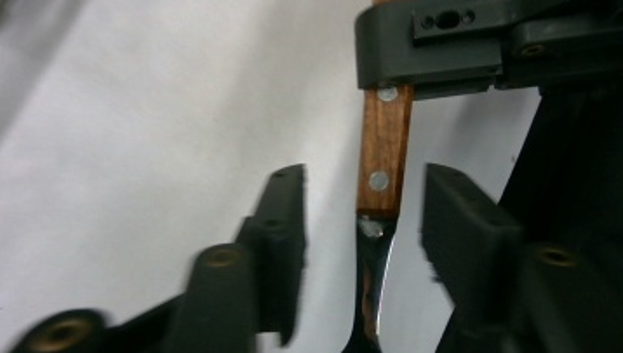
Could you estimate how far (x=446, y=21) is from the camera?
102 mm

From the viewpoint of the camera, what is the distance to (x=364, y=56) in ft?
0.338

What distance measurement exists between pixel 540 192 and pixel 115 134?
8.21 inches

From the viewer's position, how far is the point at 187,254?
0.563 ft

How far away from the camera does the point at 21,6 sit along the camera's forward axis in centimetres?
16.6

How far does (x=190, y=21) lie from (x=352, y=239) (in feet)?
0.411

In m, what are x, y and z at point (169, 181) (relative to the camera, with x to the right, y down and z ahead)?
(-0.063, 0.002, 0.172)

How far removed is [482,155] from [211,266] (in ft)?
0.533

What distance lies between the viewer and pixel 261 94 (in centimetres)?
17.7

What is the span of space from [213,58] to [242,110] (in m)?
0.027

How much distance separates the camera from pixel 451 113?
0.187 metres

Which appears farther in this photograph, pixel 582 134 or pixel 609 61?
pixel 582 134

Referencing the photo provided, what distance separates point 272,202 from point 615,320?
0.065 m

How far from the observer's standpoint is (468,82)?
115 millimetres

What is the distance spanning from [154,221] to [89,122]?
51 mm

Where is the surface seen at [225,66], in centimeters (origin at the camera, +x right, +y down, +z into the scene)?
(-3.9, -5.0, 17.5)

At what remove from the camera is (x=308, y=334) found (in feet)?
0.580

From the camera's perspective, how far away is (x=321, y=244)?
17.8cm

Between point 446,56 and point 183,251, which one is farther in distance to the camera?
point 183,251

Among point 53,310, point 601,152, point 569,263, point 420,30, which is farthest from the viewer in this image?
point 601,152

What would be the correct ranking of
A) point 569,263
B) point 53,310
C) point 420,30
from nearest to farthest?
point 569,263 < point 420,30 < point 53,310

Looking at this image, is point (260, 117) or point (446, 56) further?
point (260, 117)

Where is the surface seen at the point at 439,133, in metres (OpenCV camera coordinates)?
(0.064, -0.022, 0.186)
